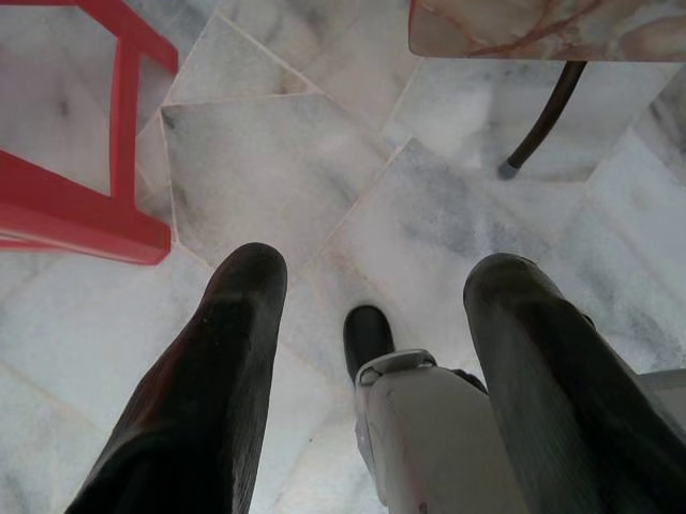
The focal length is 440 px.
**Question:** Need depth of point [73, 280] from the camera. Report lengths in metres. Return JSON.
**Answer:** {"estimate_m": 0.641}

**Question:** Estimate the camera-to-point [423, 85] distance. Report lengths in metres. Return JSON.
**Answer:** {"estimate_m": 0.658}

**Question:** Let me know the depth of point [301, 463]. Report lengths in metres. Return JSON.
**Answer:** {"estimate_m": 0.633}

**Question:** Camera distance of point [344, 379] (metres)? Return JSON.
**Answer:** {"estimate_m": 0.639}

